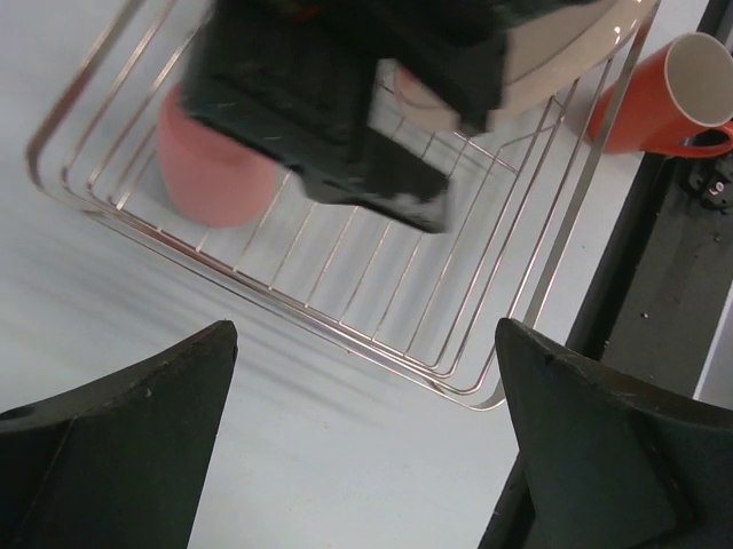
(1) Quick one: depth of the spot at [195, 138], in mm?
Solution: 225
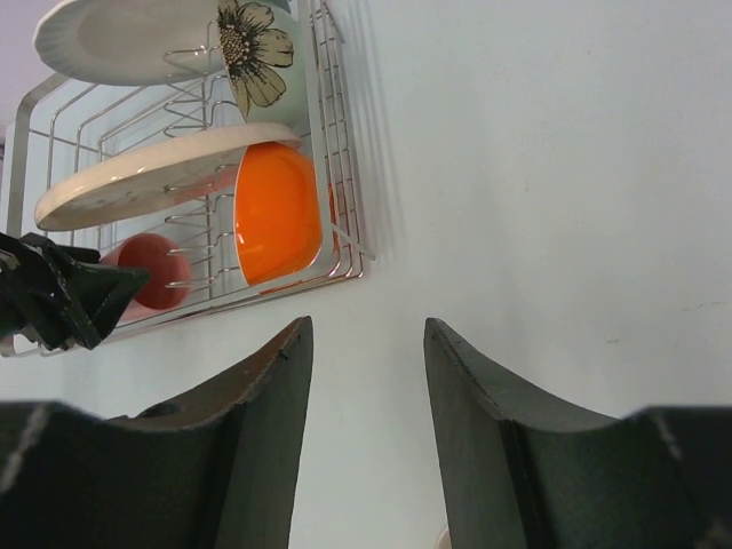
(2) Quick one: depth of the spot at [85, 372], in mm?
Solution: 554
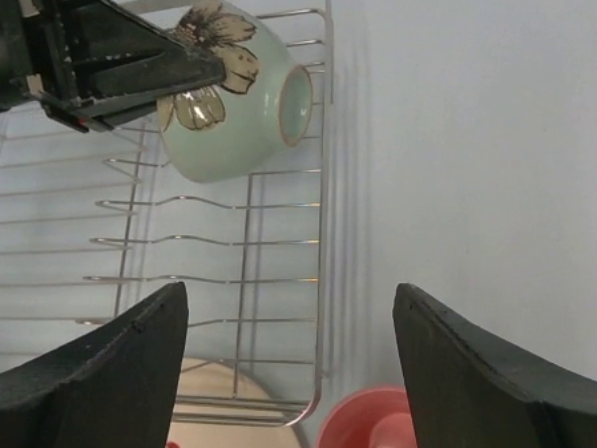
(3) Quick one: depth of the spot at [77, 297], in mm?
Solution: 455
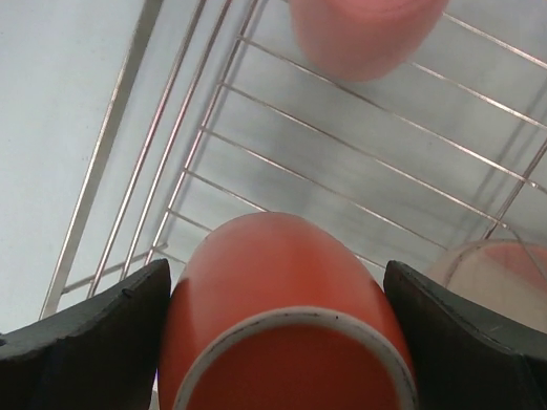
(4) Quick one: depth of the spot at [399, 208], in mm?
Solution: 283
